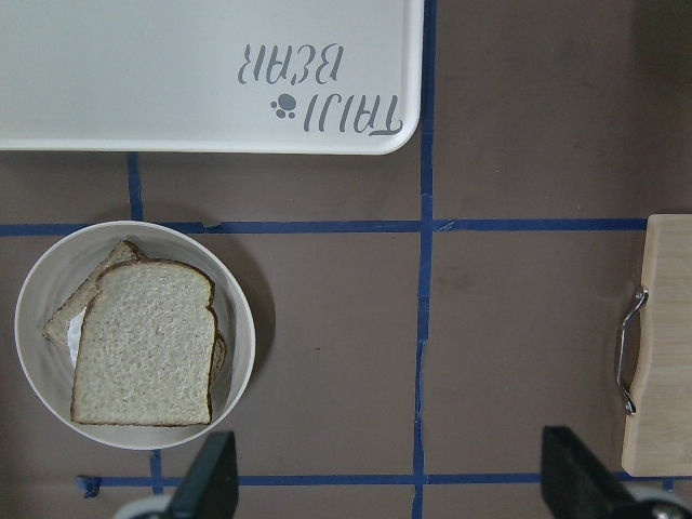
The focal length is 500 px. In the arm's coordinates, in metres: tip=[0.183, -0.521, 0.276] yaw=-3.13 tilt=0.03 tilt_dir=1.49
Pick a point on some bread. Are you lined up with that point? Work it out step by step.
Bread: pixel (143, 370)
Where the gripper would land: (363, 288)
Gap right in the picture: about -0.179 m
Gap up in the picture: about -0.056 m
Picture right, in the arm's axes = (cos(yaw), sin(yaw)) = (cos(-3.13), sin(-3.13)) = (-1.000, -0.012)
Picture up, in the arm's axes = (-sin(yaw), cos(yaw)) = (0.012, -1.000)
Move = gap right * picture right + gap up * picture up = -0.179 * (-1.000, -0.012) + (-0.056) * (0.012, -1.000) = (0.178, 0.058) m
Goal = tip + move = (0.183, -0.521) + (0.178, 0.058) = (0.361, -0.463) m
Length of the move = sqrt(0.178^2 + 0.058^2) = 0.187 m
Lined up (within 0.02 m)? 0.187 >= 0.02, so no
